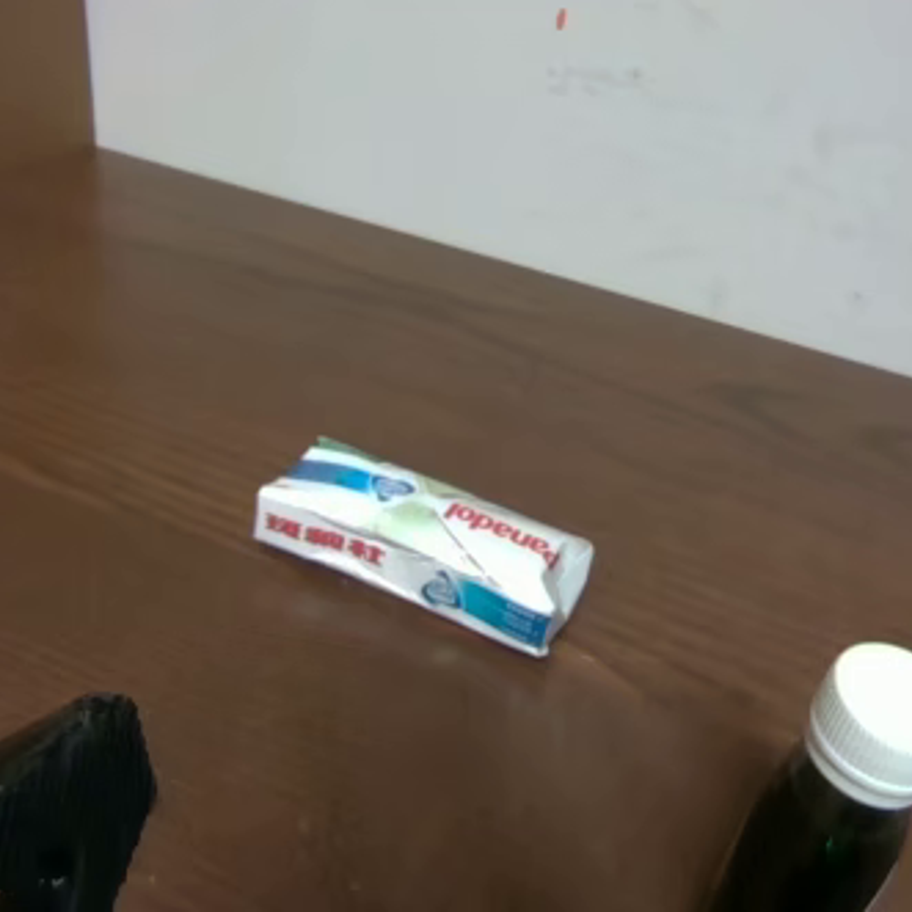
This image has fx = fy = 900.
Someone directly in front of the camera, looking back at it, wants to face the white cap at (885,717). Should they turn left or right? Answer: Left.
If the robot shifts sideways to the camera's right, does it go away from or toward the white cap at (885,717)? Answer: Toward.
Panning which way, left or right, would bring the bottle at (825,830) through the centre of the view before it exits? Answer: Right.
